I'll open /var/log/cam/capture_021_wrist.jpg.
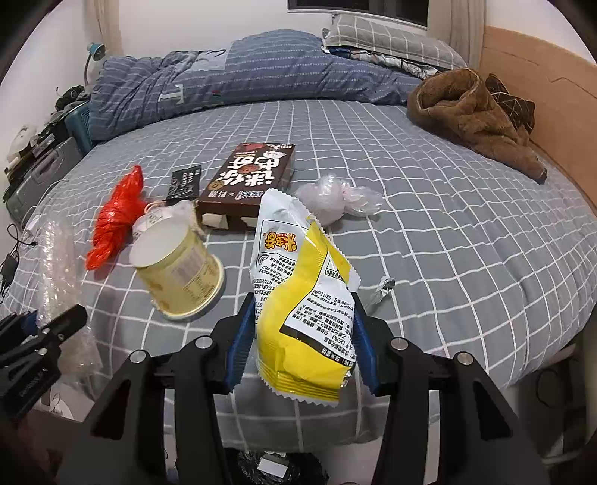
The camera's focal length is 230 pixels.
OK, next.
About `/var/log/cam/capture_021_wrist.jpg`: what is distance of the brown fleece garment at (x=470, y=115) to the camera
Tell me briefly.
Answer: About 42.4 centimeters.
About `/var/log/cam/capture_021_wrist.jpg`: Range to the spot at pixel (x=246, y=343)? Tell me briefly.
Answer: Close to 8.6 centimeters.
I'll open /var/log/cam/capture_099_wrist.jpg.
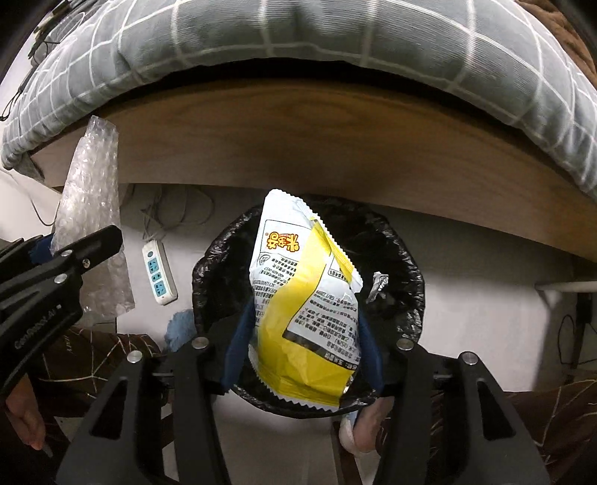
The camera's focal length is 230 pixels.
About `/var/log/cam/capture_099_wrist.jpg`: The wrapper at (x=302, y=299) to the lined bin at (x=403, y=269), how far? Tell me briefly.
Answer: I get 19.8 centimeters.
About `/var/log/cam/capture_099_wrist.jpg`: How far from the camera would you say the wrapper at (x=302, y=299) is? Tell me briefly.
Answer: Depth: 10.2 centimeters.
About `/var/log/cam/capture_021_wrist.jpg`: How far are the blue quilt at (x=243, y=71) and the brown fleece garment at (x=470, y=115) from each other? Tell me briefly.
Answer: Straight line: 75.6 centimeters.
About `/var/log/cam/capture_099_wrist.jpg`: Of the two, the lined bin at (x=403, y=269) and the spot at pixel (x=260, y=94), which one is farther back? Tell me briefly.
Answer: The lined bin at (x=403, y=269) lies farther out.
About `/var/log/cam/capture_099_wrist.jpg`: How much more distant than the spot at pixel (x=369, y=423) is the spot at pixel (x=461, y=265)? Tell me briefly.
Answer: by 14.7 centimeters
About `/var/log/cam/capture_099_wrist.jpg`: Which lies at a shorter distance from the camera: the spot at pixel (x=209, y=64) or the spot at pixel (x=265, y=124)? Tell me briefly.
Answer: The spot at pixel (x=209, y=64).
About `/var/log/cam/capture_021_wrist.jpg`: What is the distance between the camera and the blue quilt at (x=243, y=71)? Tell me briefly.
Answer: It's roughly 64.1 centimeters from the lens.
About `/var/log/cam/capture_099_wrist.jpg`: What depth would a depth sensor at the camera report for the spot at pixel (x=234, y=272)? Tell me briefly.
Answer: Depth: 31.1 centimeters.
